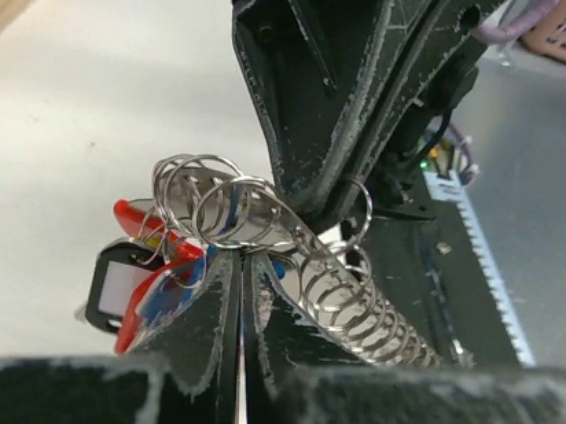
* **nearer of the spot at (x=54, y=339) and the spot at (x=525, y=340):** The spot at (x=54, y=339)
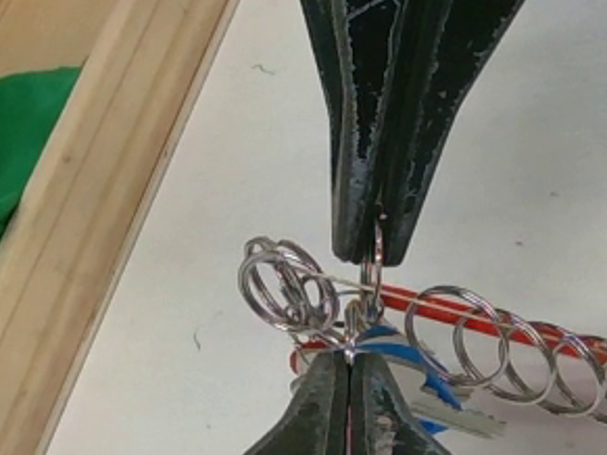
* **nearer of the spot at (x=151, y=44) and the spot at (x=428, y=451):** The spot at (x=428, y=451)
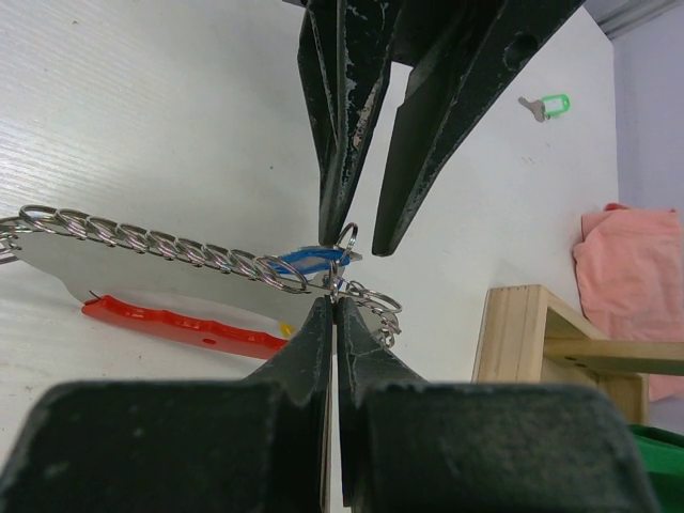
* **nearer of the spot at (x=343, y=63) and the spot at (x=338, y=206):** The spot at (x=343, y=63)
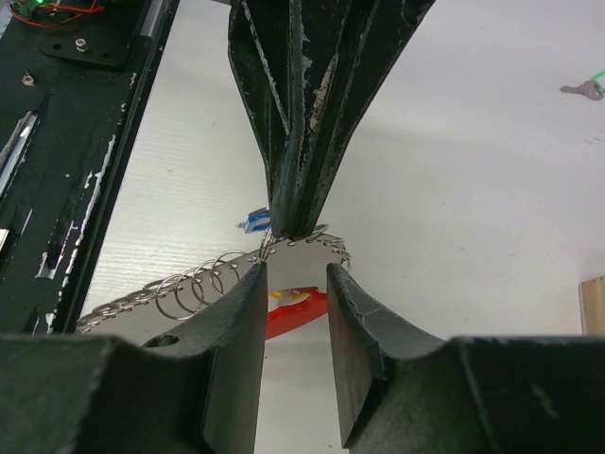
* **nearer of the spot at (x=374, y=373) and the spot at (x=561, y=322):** The spot at (x=374, y=373)
